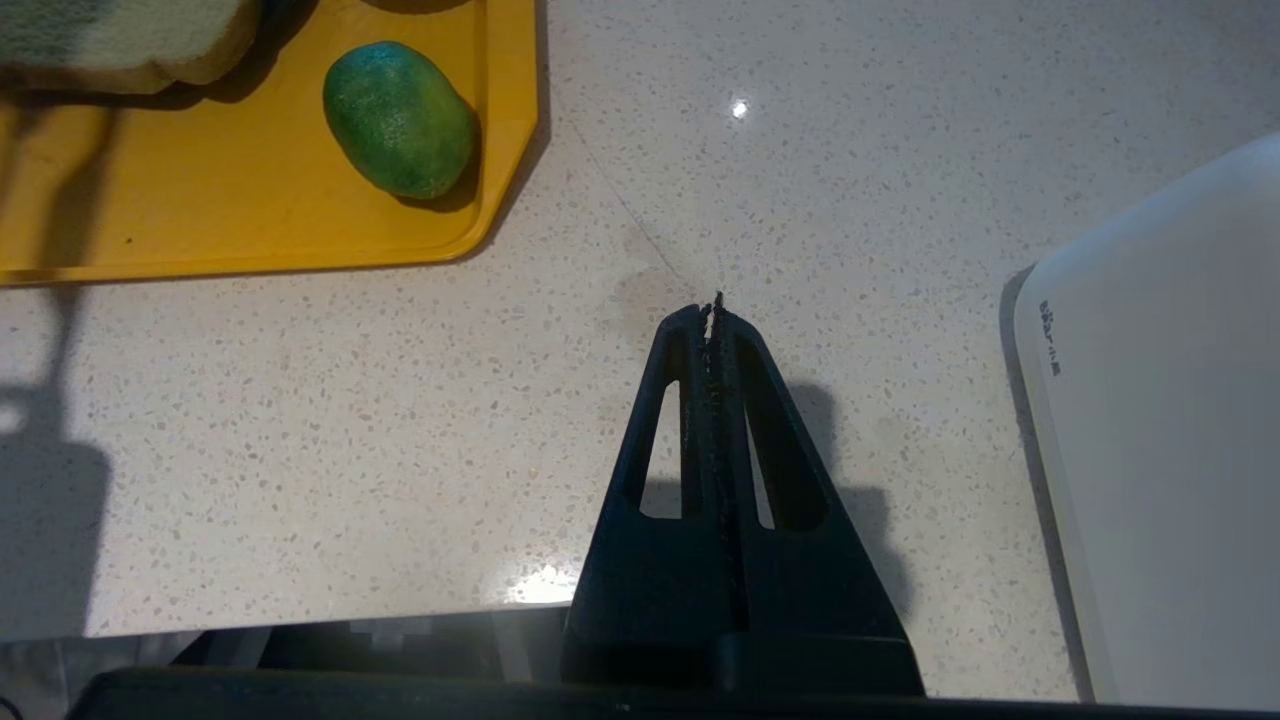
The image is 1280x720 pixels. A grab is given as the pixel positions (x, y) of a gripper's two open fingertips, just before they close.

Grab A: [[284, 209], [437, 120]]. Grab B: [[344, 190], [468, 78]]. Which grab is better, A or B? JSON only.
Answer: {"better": "B", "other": "finger_hits_object"}

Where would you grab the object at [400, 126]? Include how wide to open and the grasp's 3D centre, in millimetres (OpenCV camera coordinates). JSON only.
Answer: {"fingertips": [[329, 171], [485, 95]], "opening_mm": 84, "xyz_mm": [-114, -112, 309]}

